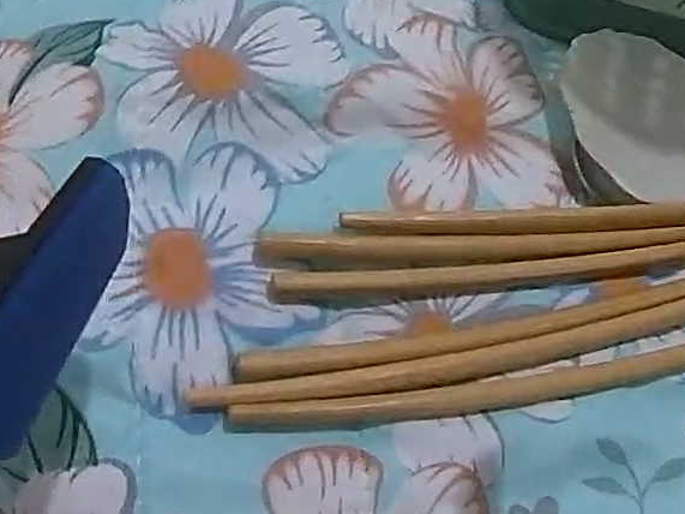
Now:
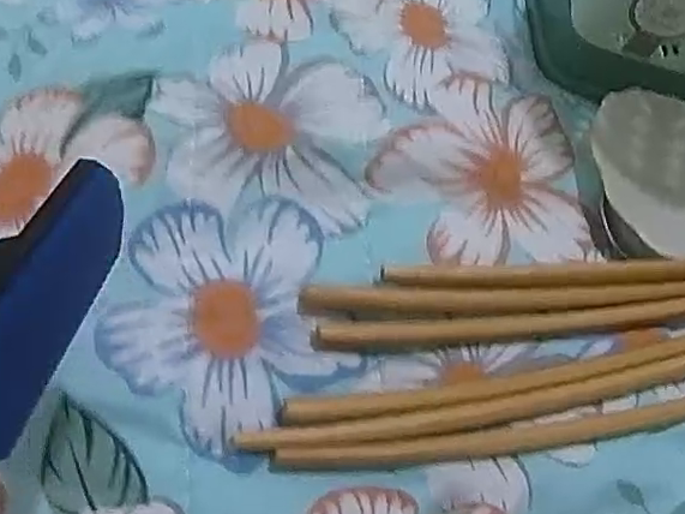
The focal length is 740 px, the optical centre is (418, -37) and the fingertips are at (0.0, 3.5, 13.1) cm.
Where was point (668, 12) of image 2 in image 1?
out of view
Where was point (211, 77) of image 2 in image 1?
[164, 23]
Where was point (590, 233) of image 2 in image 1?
[562, 177]
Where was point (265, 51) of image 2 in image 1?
out of view
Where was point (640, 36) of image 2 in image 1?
out of view
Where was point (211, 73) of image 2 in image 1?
[164, 20]
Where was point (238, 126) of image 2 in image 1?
[189, 71]
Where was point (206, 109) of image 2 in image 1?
[158, 55]
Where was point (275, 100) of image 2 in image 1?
[228, 43]
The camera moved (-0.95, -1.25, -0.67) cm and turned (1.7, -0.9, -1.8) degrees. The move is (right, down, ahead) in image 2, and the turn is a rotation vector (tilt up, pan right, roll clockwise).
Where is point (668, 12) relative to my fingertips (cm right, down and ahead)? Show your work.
Same point in image 1: out of view, so can't triangulate
Estimated depth ≈ 24.3 cm
Right of the camera ≈ 8.6 cm
Down from the camera ≈ 1.7 cm
From the fingertips = (right, down, depth) - fingertips = (8.6, 1.7, 24.3) - (0.0, 3.5, 13.1) = (8.6, -1.8, 11.2) cm
Between the fingers? no
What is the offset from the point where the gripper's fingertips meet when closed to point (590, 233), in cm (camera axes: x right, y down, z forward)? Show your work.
Same point in image 1: (562, 177)
Lens distortion: too large to triangulate
Estimated depth ≈ 21.7 cm
Right of the camera ≈ 5.4 cm
Down from the camera ≈ 8.5 cm
From the fingertips = (right, down, depth) - fingertips = (5.4, 8.5, 21.7) - (0.0, 3.5, 13.1) = (5.4, 5.0, 8.6) cm
Between the fingers? no
